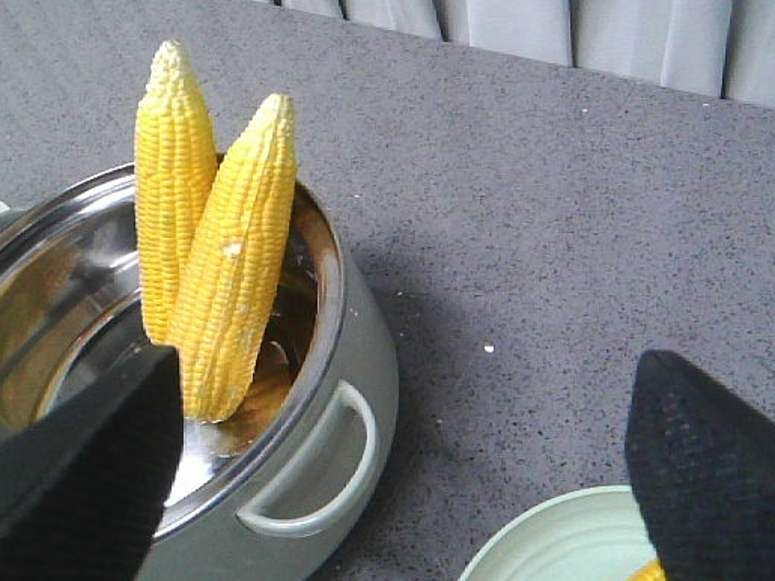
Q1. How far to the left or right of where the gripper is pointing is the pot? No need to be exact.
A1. left by 0.22 meters

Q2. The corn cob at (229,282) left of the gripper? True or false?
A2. true

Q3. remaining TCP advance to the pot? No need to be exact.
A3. 0.30 meters

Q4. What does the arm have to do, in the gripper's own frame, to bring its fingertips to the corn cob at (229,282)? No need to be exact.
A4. left by 0.09 meters; down by 0.10 meters; forward by 0.24 meters

